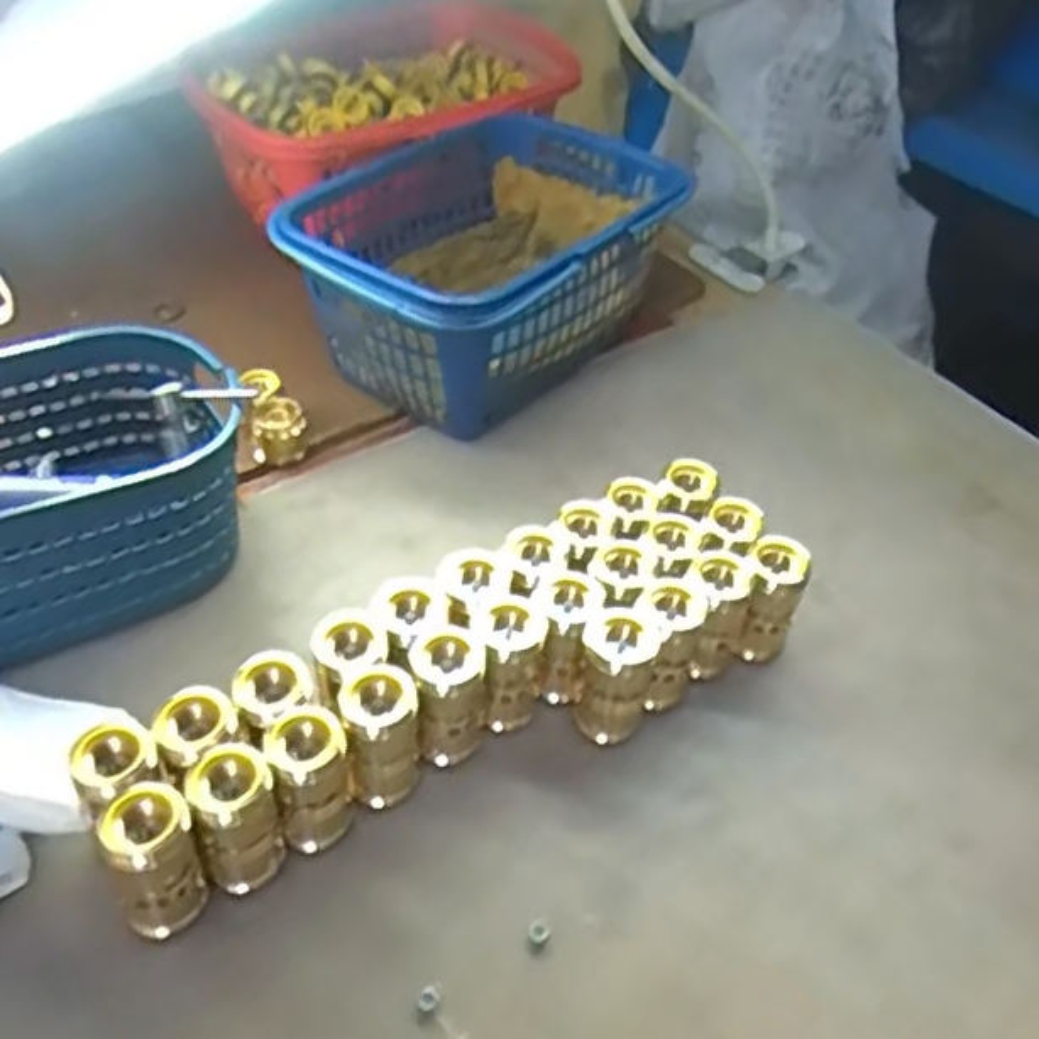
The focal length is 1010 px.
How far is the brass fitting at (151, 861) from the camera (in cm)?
39.0
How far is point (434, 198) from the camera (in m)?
0.615
